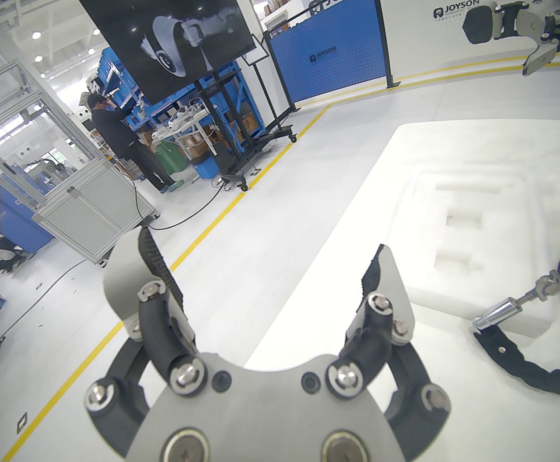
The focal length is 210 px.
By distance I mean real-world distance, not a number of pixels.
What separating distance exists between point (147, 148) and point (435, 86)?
3743 mm

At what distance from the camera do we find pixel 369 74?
8.481ft

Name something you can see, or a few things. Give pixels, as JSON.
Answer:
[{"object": "key", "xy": [542, 286]}]

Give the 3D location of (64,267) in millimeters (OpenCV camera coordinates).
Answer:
(-3070, 500, 2980)

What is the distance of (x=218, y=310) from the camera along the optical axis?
1.25 metres

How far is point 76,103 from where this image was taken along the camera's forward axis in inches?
168.74

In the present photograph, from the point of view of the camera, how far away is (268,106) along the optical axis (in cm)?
324.1

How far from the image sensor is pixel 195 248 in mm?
1838

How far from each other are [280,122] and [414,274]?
3.66 meters

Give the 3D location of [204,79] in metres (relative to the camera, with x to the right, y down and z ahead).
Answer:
(-0.725, -1.761, 2.309)

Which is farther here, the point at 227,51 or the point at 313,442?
the point at 227,51

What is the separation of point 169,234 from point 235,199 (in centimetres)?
82.8

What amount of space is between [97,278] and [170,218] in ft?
3.34

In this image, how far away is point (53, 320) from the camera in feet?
6.69

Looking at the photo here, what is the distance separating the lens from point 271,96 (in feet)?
10.73

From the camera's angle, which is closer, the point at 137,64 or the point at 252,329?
the point at 252,329

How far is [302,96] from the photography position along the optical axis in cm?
332.2

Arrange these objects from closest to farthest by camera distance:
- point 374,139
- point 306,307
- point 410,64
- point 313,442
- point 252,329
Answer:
1. point 313,442
2. point 306,307
3. point 252,329
4. point 374,139
5. point 410,64
